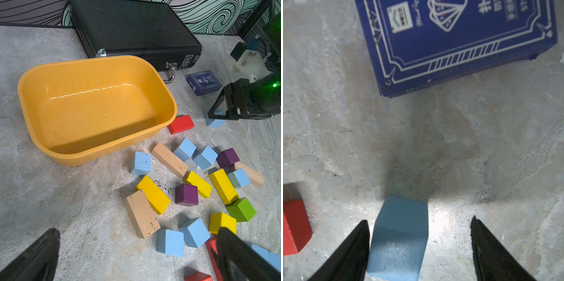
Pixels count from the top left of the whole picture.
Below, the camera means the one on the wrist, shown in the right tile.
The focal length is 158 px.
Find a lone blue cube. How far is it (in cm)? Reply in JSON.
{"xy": [399, 233], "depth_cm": 8.1}
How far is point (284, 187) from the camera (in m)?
0.113
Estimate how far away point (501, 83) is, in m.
0.098
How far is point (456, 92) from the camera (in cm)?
10.0
